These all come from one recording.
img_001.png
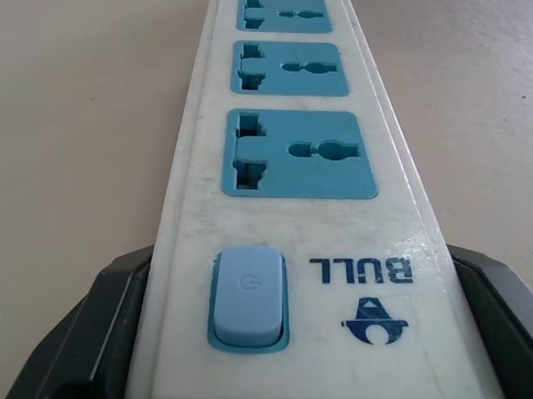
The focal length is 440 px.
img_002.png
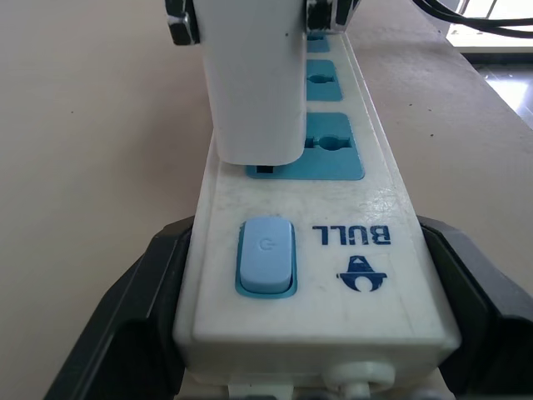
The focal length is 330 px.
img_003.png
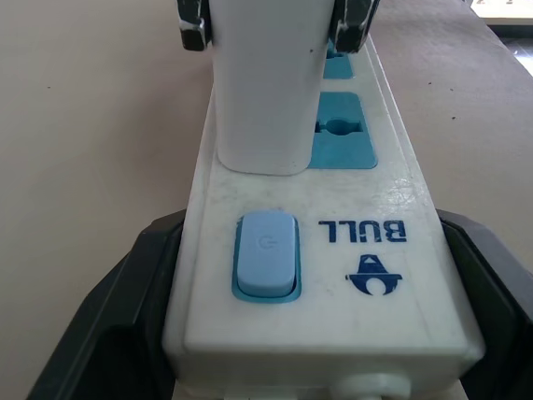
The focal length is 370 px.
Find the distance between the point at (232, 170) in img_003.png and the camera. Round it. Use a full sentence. Measured from the camera, the point at (232, 170) in img_003.png is 10 cm away.
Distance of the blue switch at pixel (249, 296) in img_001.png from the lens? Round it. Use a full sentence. The depth at the blue switch at pixel (249, 296) in img_001.png is 7 cm.
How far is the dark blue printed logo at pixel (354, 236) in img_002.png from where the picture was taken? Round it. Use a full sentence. As far as I can tell, the dark blue printed logo at pixel (354, 236) in img_002.png is 8 cm from the camera.
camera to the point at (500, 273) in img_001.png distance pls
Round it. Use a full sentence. The camera's distance to the point at (500, 273) in img_001.png comes out to 8 cm.
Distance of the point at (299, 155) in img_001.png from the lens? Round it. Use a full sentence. The point at (299, 155) in img_001.png sits 11 cm from the camera.
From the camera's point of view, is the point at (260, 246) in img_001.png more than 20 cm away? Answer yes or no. No
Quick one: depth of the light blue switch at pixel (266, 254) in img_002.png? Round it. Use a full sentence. Seen from the camera, the light blue switch at pixel (266, 254) in img_002.png lies at a depth of 7 cm.
